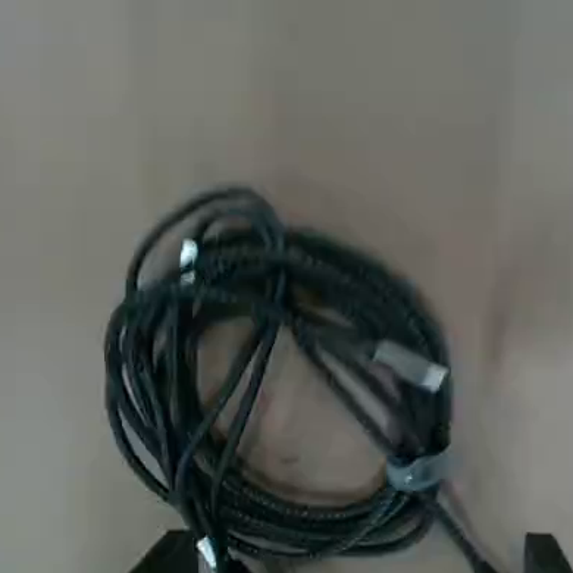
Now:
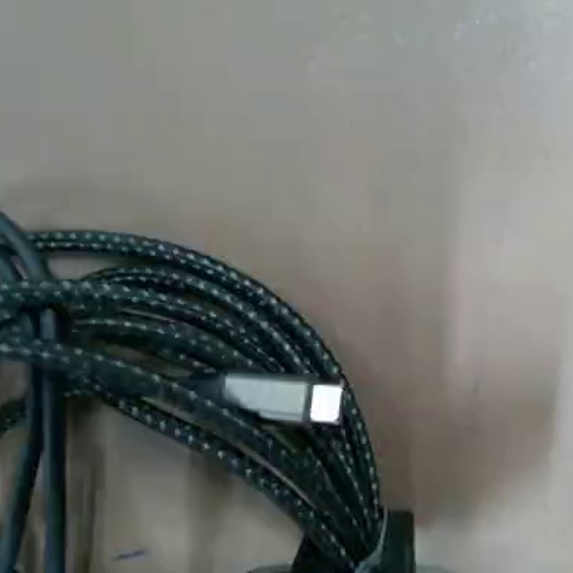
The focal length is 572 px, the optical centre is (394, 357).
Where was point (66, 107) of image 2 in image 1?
[274, 177]
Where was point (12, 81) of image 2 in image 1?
[244, 161]
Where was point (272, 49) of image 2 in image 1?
[401, 146]
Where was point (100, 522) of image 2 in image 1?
[270, 434]
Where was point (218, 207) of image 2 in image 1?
[360, 242]
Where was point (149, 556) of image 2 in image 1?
[298, 459]
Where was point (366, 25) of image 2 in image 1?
[461, 134]
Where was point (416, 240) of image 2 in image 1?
[484, 269]
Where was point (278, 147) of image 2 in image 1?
[400, 207]
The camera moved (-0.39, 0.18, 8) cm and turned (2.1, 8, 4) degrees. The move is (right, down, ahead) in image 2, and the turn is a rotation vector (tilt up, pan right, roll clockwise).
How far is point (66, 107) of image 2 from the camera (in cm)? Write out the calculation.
Same point in image 1: (274, 177)
Lens distortion: small
Without the rotation = (274, 177) rotated by (-2.1, -8, -4) degrees = (177, 205)
Parallax in x = 177 − 66 = 111 px
Pixels from centre = 177 − 394 = -217 px
Depth = (focal length × move right − pixels from centre × move ahead) / parallax = (572 × (-0.39) − (-217) × 8) / 111 = (-223.08 − (-1736)) / 111 = 1512.92 / 111 = 13.6 cm
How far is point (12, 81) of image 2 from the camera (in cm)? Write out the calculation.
Same point in image 1: (244, 161)
Lens distortion: small
Without the rotation = (244, 161) rotated by (-2.1, -8, -4) degrees = (144, 189)
Parallax in x = 144 − 12 = 132 px
Pixels from centre = 144 − 394 = -250 px
Depth = (focal length × move right − pixels from centre × move ahead) / parallax = (572 × (-0.39) − (-250) × 8) / 132 = (-223.08 − (-2000)) / 132 = 1776.92 / 132 = 13.5 cm
